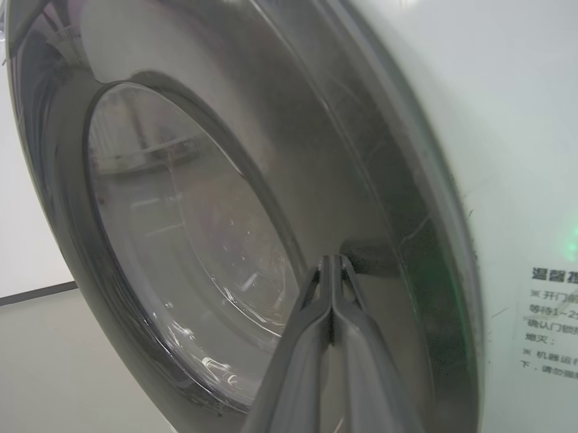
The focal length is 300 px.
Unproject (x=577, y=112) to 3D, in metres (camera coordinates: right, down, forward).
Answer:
(0.084, -0.031, 0.076)

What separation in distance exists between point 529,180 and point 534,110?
0.022m

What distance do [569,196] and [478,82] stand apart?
0.047m

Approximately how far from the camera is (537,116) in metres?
0.083

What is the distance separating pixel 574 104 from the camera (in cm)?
7.5

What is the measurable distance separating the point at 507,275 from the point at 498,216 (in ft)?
0.072

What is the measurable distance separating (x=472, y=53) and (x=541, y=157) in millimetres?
40

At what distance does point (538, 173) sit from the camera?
87 millimetres

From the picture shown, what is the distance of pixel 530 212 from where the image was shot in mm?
92

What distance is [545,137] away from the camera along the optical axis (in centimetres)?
8.3

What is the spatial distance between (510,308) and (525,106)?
0.073m

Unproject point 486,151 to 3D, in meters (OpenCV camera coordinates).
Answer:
(0.068, -0.023, 0.095)

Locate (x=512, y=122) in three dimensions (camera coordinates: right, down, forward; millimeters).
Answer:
(72, -30, 87)

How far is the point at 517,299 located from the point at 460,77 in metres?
0.083

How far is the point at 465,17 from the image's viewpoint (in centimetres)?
8.6

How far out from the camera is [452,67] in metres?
0.093

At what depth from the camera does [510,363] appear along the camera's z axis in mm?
109

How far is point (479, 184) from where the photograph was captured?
10.0 cm
